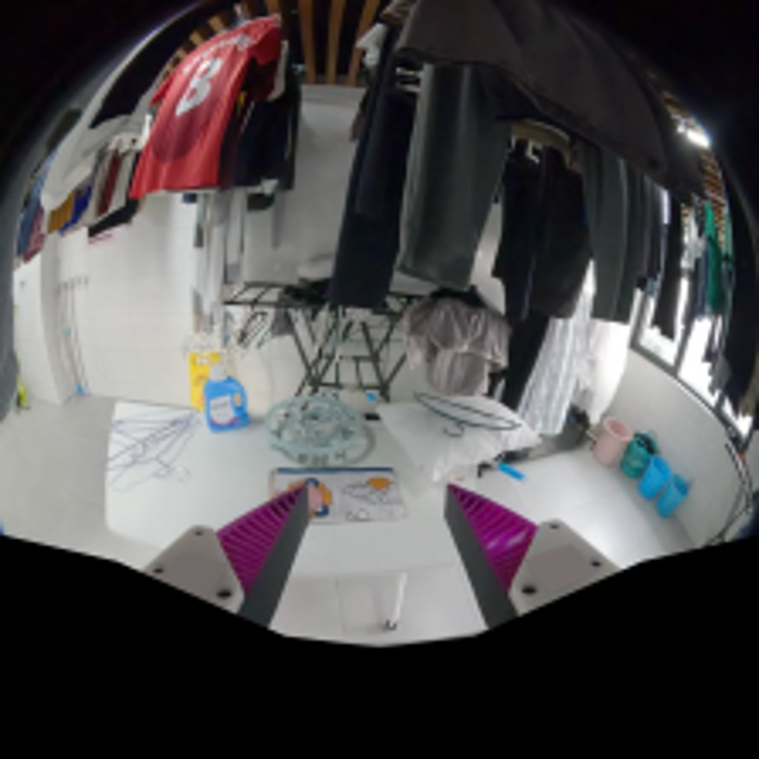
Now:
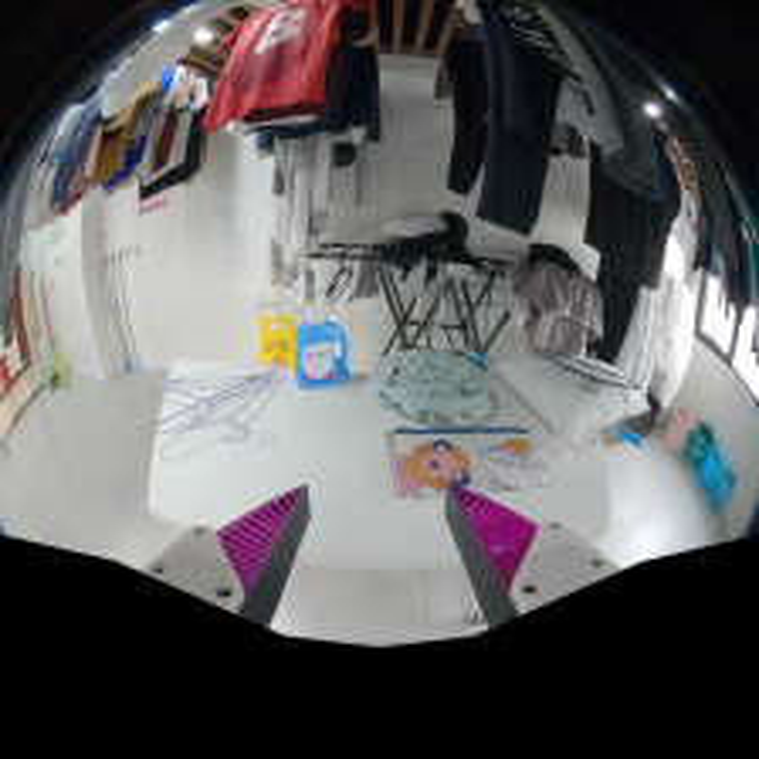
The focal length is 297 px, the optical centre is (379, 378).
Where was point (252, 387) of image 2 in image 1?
[174, 431]
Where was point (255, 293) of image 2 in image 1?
[184, 332]
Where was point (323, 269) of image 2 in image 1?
[238, 313]
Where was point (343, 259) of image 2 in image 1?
[255, 305]
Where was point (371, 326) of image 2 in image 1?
[289, 361]
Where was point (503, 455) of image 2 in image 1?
[364, 492]
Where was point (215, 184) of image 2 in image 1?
[153, 220]
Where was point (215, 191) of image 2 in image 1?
[153, 227]
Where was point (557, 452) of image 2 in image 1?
[419, 488]
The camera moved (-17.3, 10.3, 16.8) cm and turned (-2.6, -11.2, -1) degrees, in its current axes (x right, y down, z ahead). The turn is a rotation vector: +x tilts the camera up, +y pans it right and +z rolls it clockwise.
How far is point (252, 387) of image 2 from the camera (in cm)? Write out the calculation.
In image 1: (174, 431)
Lens distortion: too large to triangulate
Depth ≈ 79.4 cm
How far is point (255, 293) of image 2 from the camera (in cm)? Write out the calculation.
In image 1: (184, 332)
Lens distortion: too large to triangulate
Depth ≈ 181.8 cm
